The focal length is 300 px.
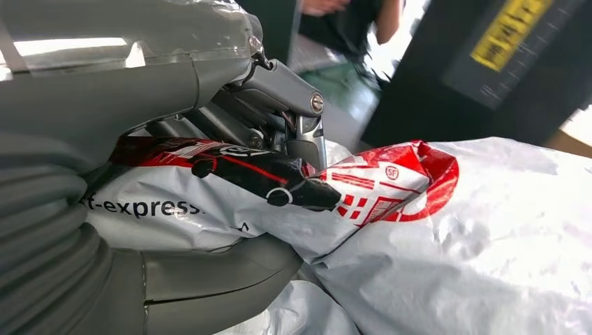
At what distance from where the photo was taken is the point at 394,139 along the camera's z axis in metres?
0.303
